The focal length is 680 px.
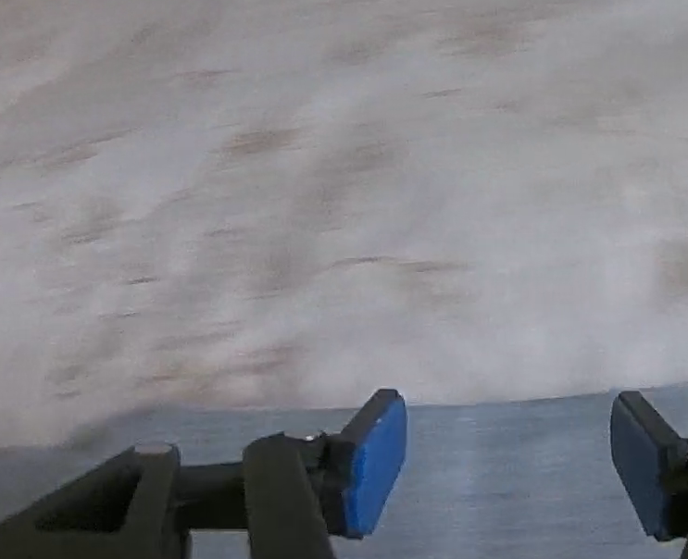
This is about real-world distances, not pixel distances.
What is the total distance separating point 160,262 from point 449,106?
188 mm

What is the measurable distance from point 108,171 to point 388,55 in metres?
0.217

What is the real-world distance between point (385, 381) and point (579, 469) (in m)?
0.090

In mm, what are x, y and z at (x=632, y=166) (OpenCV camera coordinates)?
(133, -53, 296)

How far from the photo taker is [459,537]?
9.21 inches

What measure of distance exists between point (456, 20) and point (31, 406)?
1.165ft

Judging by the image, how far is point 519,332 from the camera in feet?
0.904

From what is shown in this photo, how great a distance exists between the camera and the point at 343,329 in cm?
31.1

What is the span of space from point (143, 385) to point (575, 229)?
0.744 feet

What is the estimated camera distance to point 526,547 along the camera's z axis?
0.730 feet

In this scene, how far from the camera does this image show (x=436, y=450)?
0.260m

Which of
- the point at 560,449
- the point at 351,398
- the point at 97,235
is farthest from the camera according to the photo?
the point at 97,235

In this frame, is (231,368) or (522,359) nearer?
(522,359)

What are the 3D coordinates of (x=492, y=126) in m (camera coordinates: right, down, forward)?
(0.076, -0.080, 0.346)

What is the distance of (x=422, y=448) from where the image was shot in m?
0.262

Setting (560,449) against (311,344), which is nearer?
(560,449)

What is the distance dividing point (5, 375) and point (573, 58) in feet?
1.300

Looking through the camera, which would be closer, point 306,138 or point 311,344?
point 311,344

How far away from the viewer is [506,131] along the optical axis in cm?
34.0

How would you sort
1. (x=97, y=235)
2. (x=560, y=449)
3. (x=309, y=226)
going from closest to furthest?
(x=560, y=449) < (x=309, y=226) < (x=97, y=235)

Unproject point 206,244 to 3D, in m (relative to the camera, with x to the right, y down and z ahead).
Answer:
(-0.078, -0.019, 0.383)

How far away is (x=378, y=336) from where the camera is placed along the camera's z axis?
30.2cm

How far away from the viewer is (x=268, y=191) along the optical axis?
38.9 centimetres
